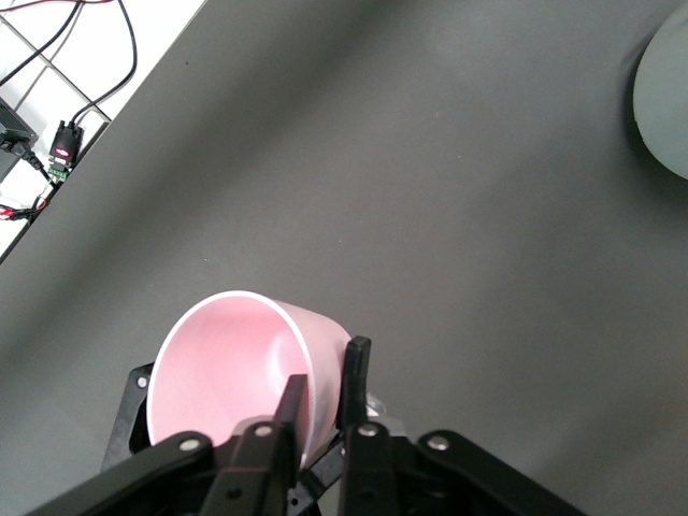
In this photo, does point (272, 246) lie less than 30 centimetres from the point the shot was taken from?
no
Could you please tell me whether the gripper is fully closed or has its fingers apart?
The gripper is partly open, with its fingers apart around an object.
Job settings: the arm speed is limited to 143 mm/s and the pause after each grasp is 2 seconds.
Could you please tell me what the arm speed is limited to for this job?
The arm speed is limited to 143 mm/s.
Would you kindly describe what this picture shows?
A black robot gripper holds a pink cup above a plain grey surface, with a pale rounded object at the right edge and some cables in the top left corner.
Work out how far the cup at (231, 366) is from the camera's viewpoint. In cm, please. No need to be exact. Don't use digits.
twenty centimetres
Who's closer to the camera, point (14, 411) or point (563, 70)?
point (563, 70)
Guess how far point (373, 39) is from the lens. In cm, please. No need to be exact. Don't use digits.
fifty-seven centimetres
